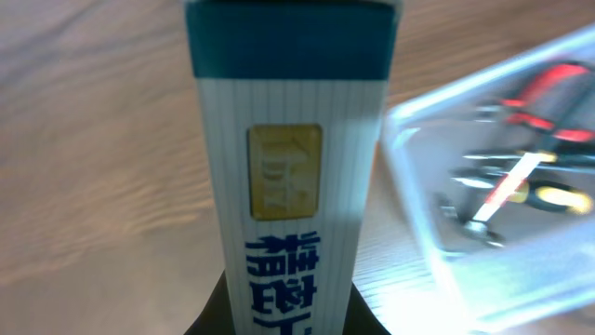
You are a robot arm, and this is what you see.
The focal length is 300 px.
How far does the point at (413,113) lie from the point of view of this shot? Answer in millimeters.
329 mm
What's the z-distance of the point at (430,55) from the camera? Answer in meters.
0.327 m
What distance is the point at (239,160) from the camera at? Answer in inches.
1.9 in
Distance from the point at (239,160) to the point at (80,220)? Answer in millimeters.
418 mm
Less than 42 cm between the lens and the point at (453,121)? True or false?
true
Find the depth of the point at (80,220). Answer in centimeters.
36.7 cm
